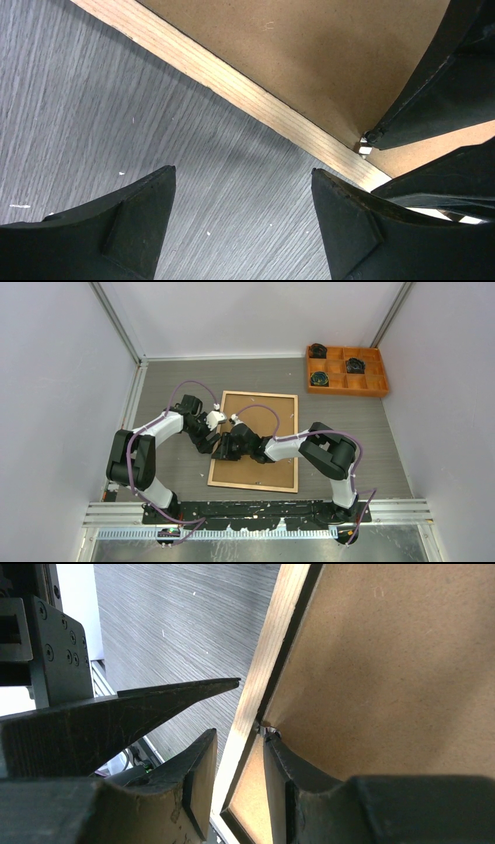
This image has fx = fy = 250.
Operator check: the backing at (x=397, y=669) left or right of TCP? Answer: right
